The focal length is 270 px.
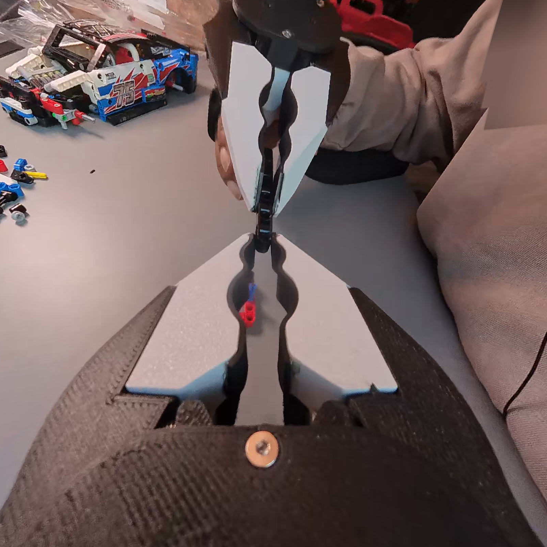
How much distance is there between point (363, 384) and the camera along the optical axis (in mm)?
67

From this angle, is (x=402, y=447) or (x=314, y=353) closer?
(x=402, y=447)

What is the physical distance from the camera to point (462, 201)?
240 millimetres

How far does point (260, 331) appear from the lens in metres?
0.195

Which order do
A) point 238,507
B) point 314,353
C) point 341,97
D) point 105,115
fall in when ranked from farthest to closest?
point 105,115
point 341,97
point 314,353
point 238,507

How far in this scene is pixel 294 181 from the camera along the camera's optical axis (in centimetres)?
15.5

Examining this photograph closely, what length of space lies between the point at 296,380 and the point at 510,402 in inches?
7.23

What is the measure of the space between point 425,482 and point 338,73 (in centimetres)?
20.7

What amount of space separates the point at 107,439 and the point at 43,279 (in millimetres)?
179

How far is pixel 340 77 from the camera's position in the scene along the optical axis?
0.174 meters

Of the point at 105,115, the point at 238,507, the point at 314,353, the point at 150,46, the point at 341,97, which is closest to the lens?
the point at 238,507

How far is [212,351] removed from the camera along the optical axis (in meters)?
0.073

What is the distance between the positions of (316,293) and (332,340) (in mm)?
21

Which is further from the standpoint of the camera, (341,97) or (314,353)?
(341,97)

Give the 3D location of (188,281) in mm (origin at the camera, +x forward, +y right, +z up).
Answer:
(97, -31, -3)

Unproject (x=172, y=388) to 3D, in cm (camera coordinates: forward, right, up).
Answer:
(6.4, -2.4, -2.7)

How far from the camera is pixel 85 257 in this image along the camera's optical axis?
0.199m

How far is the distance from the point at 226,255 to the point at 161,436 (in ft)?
0.232

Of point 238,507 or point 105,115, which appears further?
point 105,115

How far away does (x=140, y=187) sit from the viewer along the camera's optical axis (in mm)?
259

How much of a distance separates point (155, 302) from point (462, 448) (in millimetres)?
86

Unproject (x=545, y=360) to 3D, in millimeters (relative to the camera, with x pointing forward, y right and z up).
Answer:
(165, 156, -50)

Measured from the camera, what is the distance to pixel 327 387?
67 millimetres
